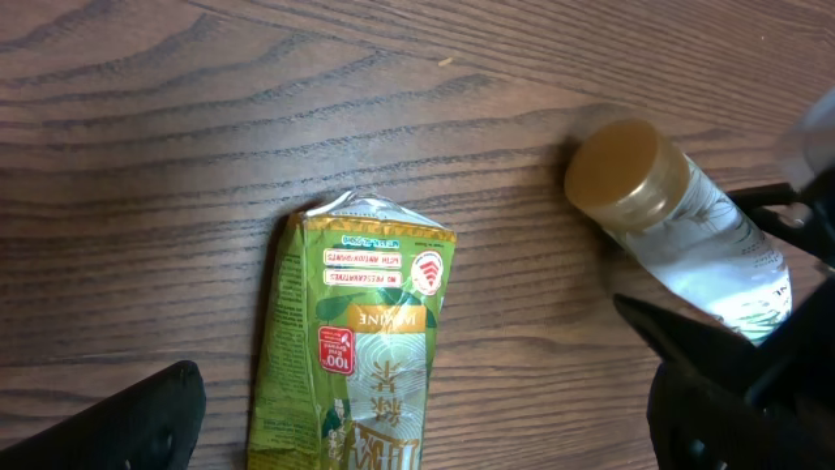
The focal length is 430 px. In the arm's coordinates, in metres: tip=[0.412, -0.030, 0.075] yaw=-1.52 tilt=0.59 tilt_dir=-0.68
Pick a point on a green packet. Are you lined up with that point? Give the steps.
Green packet: at (363, 260)
Spot straight below the gripper: (364, 342)
Gap right in the image ≈ -0.001 m
Gap up in the image ≈ 0.025 m
Image right, in the arm's axes = (cos(yaw), sin(yaw)) = (cos(-1.52), sin(-1.52)) = (0.051, -0.999)
Image up, in the arm's axes = (-sin(yaw), cos(yaw)) = (0.999, 0.051)
Move = gap right × image right + gap up × image up = -0.001 × (0.051, -0.999) + 0.025 × (0.999, 0.051) = (0.025, 0.002) m
Target = tip + move = (0.412, -0.030) + (0.025, 0.002) = (0.437, -0.028) m
Distance to move = √(0.025² + 0.002²) = 0.025 m
Lined up (within 0.02 m)? 0.025 ≥ 0.02, so no
